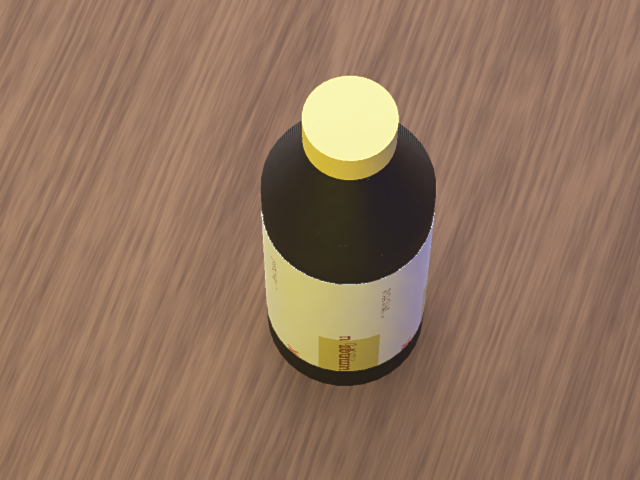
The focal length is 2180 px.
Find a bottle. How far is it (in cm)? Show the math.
Pixel: (347, 235)
Opposite edges: (263, 231), (432, 231)
Span in pixels = 432 - 263 = 169 px
Real span ~ 5.6 cm
Distance from the camera = focal length * real span / span in pixels = 2180 * 5.6 / 169 = 72.2 cm
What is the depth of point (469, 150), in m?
0.85
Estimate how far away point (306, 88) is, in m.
0.86
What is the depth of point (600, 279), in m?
0.82
